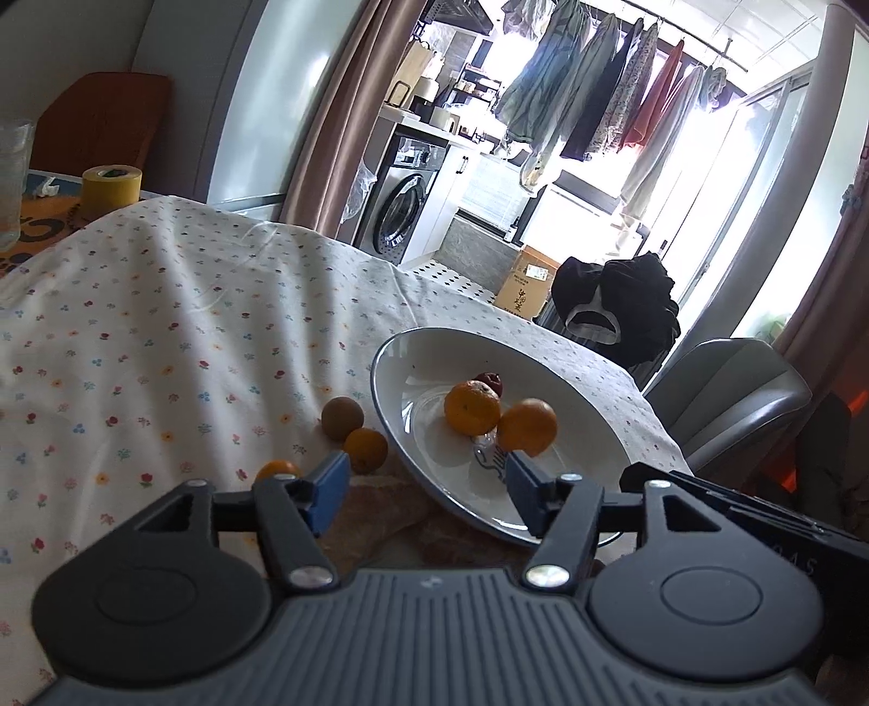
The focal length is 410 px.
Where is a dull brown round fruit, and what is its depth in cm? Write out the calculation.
Pixel: (342, 415)
Endpoints: (324, 431), (358, 403)
Size in the image = √((358 − 324)² + (431 − 403)²) = 44 px
True size ≈ 2.7 cm
Distance = focal length × true size ÷ size in the image = 410 × 2.7 ÷ 44 = 25.2 cm
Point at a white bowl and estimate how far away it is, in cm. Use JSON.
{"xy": [414, 369], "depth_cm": 29.4}
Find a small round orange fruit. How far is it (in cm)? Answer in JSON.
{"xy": [529, 425], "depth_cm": 24.6}
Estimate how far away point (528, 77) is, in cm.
165.0
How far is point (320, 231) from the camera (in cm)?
125.1
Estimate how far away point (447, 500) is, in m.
0.184
